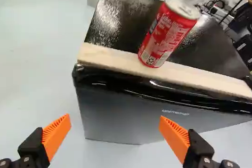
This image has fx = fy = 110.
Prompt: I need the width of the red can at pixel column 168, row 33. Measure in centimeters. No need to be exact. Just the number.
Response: 5

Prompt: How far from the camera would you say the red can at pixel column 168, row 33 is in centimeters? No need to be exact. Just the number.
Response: 17

